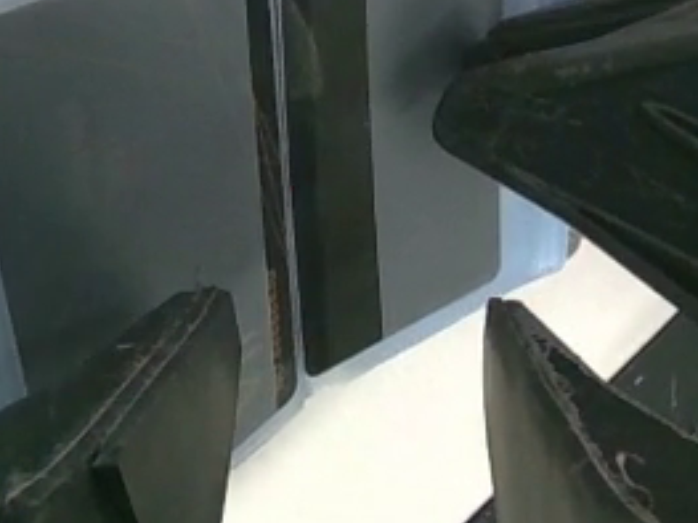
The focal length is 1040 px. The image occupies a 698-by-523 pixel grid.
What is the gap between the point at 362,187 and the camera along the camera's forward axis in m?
0.19

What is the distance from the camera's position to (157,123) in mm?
151

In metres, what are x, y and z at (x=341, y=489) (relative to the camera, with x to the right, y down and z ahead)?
(-0.001, 0.049, 0.227)

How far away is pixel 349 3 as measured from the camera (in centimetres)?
16.9

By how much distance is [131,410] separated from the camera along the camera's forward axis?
99 millimetres

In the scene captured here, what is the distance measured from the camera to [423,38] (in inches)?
7.23

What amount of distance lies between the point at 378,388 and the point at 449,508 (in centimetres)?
5.4

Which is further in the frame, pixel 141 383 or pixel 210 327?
pixel 210 327

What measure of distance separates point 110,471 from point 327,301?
0.10 m

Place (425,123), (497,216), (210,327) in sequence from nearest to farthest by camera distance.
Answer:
(210,327)
(425,123)
(497,216)

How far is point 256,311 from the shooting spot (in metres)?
0.18

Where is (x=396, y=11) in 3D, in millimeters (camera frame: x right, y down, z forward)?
(8, -43, 177)

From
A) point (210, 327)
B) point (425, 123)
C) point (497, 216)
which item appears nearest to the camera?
point (210, 327)

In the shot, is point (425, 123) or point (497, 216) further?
point (497, 216)

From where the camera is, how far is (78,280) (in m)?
0.15

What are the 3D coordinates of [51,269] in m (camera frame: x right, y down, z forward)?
(-0.042, 0.001, 0.149)

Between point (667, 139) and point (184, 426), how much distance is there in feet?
0.28

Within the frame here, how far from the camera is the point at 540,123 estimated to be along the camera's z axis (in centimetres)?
16.3

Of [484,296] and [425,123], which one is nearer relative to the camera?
[425,123]

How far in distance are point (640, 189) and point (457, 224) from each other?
5.6cm

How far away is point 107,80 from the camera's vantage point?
14.3 cm

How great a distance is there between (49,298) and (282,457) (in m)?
0.07

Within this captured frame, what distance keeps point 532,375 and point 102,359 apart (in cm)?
4.6
